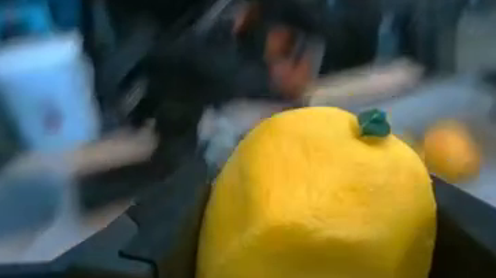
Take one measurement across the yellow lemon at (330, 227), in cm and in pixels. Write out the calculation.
True size ~ 4.3 cm
Endpoints: (202, 227), (435, 227)
Size in pixels = 435 - 202 = 233 px
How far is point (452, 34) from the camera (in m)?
2.175
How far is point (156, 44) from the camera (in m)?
0.228
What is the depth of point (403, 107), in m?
0.489
